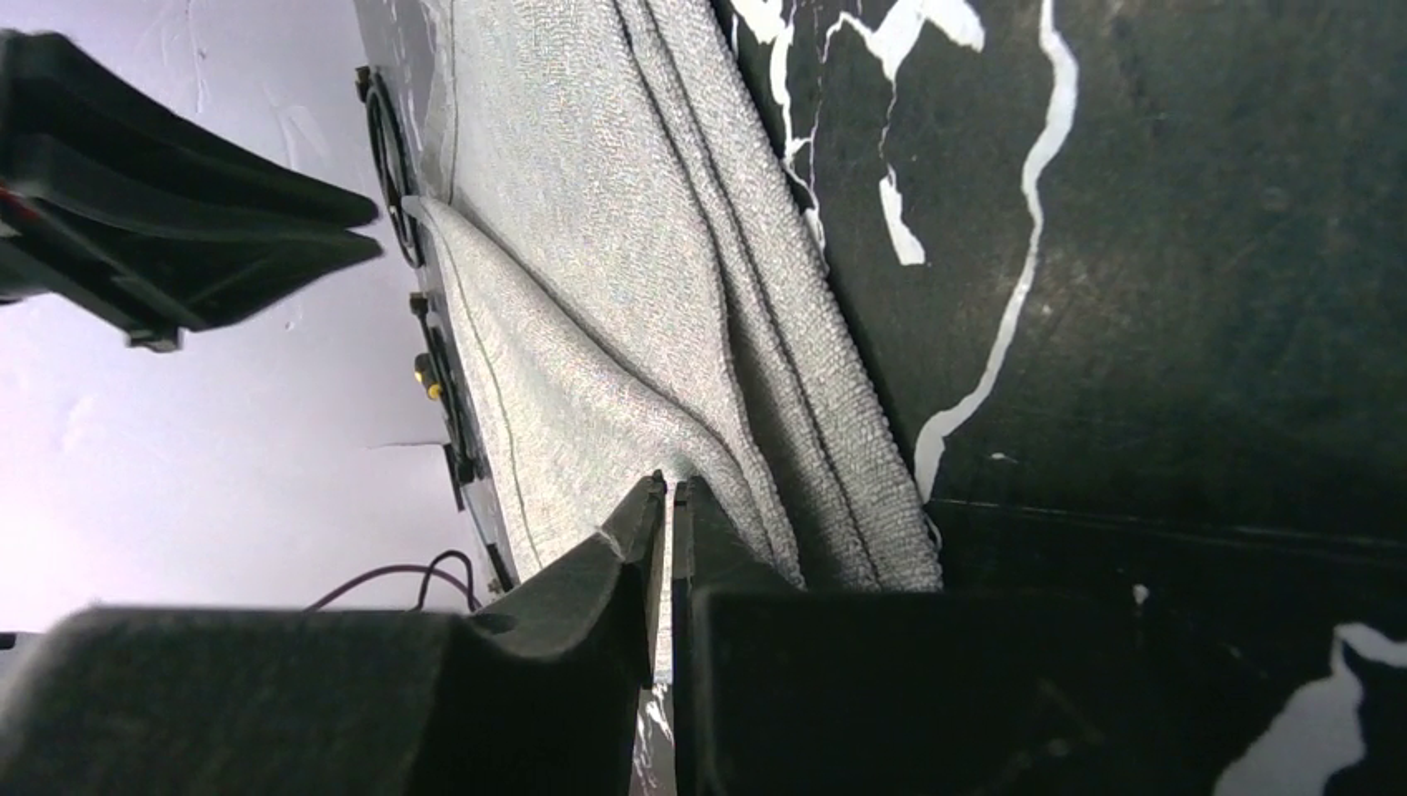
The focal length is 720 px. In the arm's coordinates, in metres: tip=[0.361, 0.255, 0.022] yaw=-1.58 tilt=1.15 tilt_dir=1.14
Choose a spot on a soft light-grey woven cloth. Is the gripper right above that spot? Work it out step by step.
Soft light-grey woven cloth: at (657, 347)
Going straight down, the gripper lands at: (700, 480)
Offset right in the picture ≈ -0.015 m
Offset up in the picture ≈ 0.026 m
Picture right, in the arm's axes = (cos(yaw), sin(yaw)) = (cos(-1.58), sin(-1.58)) = (-0.009, -1.000)
Picture up, in the arm's axes = (-sin(yaw), cos(yaw)) = (1.000, -0.009)
Move = offset right × picture right + offset up × picture up = -0.015 × (-0.009, -1.000) + 0.026 × (1.000, -0.009) = (0.026, 0.015) m
Target = tip + move = (0.361, 0.255) + (0.026, 0.015) = (0.387, 0.270) m
Length of the move = √(0.026² + 0.015²) = 0.030 m
Lined up (within 0.02 m)? 0.030 ≥ 0.02, so no
